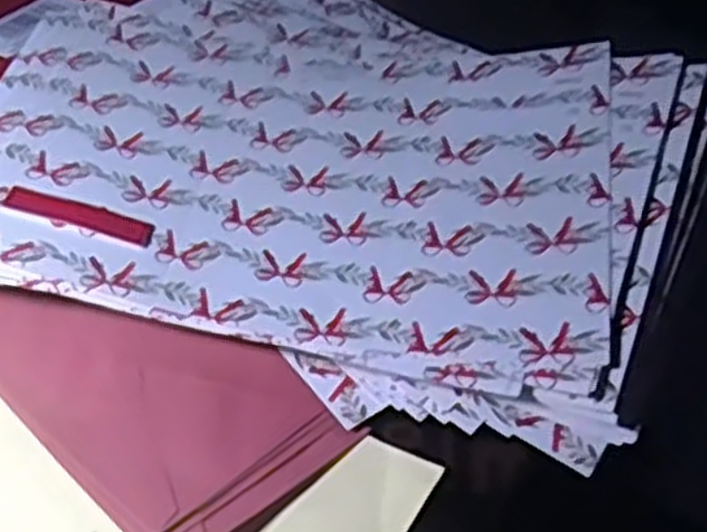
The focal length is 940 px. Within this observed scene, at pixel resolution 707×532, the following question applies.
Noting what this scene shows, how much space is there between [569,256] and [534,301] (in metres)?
0.03

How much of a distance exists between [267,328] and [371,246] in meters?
0.06

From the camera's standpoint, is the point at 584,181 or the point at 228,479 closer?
the point at 228,479

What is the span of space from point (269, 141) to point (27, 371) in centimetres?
15.1

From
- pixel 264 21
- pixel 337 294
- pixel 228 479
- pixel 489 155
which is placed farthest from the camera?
pixel 264 21

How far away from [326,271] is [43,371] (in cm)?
12.1

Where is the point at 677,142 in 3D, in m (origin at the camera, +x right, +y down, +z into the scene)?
(0.134, -0.051, 0.401)

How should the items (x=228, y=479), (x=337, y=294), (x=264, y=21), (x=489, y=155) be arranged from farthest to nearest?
(x=264, y=21)
(x=489, y=155)
(x=337, y=294)
(x=228, y=479)

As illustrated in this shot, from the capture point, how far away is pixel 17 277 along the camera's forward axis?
1.193 ft

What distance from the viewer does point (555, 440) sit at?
354 mm

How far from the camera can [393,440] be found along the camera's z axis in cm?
36.3

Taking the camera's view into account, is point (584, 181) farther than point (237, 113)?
No

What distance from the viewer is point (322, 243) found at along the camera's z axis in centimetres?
39.7

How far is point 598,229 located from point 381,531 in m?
0.15

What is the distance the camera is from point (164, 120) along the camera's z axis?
1.435 feet

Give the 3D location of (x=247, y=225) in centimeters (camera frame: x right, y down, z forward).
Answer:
(-4.5, -1.7, 40.1)

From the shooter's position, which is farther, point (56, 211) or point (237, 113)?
point (237, 113)

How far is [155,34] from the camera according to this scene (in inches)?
18.84

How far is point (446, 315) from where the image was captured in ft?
1.22

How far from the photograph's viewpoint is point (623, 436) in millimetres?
349

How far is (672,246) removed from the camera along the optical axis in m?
0.38

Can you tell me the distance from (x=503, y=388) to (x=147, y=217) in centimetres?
16.3

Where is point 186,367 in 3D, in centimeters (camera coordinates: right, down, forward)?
(-6.8, 4.1, 38.0)
